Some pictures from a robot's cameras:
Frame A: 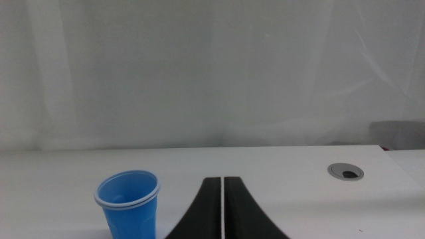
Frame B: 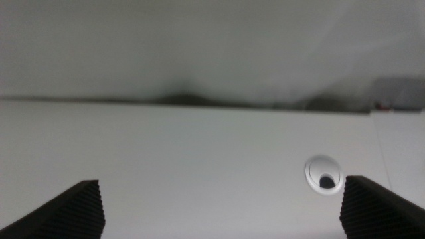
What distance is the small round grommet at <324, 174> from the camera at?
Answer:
0.438 m.
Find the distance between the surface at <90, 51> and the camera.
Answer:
0.366 m.
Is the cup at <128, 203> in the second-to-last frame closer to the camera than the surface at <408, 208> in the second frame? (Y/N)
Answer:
N.
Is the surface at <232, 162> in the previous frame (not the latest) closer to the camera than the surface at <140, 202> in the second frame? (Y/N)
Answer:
N.
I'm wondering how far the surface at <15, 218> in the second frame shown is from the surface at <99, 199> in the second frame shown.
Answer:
0.340 m.
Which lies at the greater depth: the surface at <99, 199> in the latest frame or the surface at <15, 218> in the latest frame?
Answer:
The surface at <15, 218> in the latest frame.
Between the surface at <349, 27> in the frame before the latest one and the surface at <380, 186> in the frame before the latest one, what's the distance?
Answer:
0.292 m.
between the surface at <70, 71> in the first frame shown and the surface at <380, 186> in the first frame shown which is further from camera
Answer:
The surface at <70, 71> in the first frame shown.
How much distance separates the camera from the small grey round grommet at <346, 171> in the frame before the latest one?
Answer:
0.512 m.
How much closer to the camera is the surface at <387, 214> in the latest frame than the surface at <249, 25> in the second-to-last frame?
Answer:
0.452 m.
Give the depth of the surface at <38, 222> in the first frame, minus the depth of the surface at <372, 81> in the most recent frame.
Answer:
-0.082 m.
